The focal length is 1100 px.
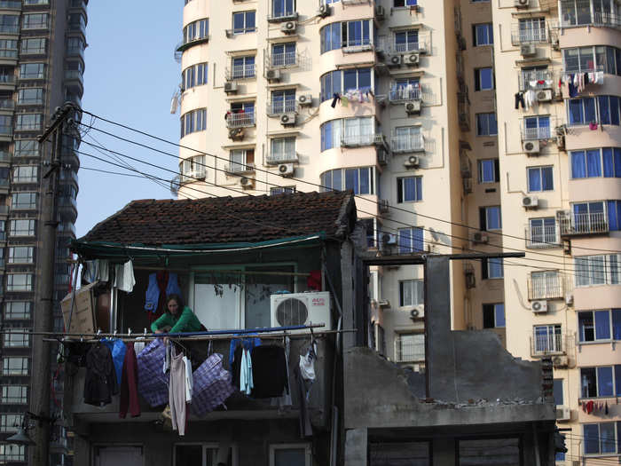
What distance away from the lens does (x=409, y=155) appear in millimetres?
51812

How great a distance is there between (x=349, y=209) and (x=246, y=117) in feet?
105

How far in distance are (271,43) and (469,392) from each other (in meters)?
36.1

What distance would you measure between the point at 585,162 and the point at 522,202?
321cm

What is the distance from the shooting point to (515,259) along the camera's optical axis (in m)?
47.6

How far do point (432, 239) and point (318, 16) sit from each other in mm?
12831

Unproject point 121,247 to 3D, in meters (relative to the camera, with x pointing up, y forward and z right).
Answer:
(-0.28, 21.61, -3.71)

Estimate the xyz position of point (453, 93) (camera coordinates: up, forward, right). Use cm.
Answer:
(673, 5328, 692)

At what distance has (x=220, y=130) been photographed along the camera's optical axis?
5541 cm

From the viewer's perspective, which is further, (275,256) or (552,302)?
(552,302)

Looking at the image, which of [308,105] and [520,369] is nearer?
[520,369]

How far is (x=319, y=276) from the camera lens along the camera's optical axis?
21609mm

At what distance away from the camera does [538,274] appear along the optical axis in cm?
4769

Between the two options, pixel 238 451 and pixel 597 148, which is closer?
pixel 238 451

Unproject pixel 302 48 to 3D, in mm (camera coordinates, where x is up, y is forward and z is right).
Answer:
(9153, 54719, -418)

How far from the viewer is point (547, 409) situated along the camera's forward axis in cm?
2039

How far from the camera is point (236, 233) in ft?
72.5

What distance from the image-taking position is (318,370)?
2038cm

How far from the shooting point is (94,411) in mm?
20656

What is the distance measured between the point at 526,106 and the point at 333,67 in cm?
935

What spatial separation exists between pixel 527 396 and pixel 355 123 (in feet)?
102
